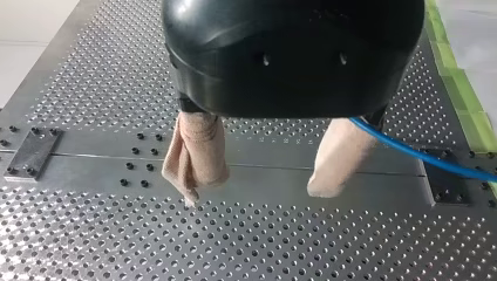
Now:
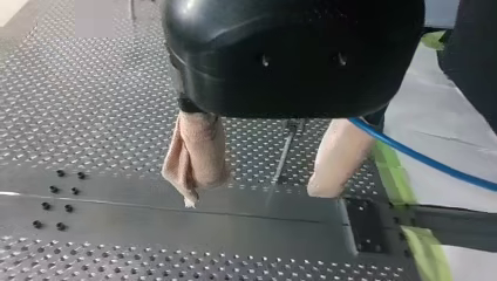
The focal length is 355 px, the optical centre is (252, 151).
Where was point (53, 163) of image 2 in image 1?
[133, 127]
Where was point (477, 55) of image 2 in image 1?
out of view
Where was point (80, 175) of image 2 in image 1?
[158, 137]
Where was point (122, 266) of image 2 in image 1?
[202, 217]
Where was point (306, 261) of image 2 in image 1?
[381, 213]
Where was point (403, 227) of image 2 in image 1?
[487, 177]
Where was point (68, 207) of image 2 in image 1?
[149, 167]
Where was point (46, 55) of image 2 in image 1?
[115, 28]
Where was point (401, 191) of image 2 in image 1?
[484, 138]
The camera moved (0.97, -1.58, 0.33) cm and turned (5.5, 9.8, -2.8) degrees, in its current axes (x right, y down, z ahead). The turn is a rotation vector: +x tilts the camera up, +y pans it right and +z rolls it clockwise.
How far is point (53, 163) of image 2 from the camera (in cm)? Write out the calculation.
Match in image 1: (133, 127)
Lens distortion: small
Corrected for the turn = (133, 127) rotated by (-5.5, -9.8, 2.8) degrees = (62, 153)
Parallax in y = 153 - 163 = -10 px
Pixels from centre = 153 - 151 = 2 px
Depth = (focal length × move down - pixels from centre × move ahead) / parallax = (355 × (-1.58) - 2 × 0.33) / (-10) = (-560.9 - 0.66) / (-10) = -561.56 / (-10) = 56.2 cm
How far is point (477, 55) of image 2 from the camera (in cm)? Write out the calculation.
Match in image 1: out of view, so can't triangulate
Depth by eye ≈ 92.6 cm
